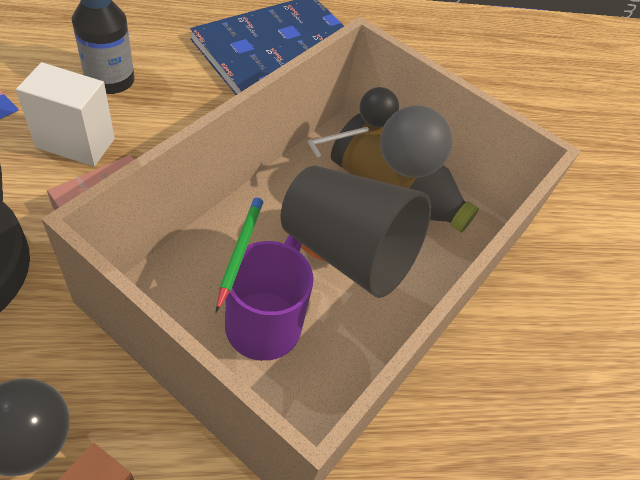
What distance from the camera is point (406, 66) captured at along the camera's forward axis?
2.017ft

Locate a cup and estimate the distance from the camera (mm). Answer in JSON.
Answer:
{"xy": [358, 225], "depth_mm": 432}

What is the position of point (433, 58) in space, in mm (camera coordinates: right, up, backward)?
(151, 241, -802)

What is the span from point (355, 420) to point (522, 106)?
21.23 inches

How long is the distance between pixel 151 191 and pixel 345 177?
0.538ft

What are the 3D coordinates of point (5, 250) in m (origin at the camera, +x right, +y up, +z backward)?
(-0.265, -0.009, -0.508)

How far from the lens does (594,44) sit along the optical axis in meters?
0.875

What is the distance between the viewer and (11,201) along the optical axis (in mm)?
579

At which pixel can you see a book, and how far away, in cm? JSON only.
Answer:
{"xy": [262, 40], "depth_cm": 74.8}

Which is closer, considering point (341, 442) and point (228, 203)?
point (341, 442)

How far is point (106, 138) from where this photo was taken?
62.3 cm

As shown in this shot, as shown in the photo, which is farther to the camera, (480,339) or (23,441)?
(480,339)

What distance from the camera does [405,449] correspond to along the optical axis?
1.614ft

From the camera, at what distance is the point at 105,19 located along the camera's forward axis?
0.615 metres

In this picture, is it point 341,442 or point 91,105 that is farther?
point 91,105

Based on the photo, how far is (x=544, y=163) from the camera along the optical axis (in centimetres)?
57.6

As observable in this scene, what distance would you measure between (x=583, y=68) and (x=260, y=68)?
45.4 centimetres

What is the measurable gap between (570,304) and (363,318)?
8.43 inches

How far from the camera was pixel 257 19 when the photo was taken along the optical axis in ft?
2.530
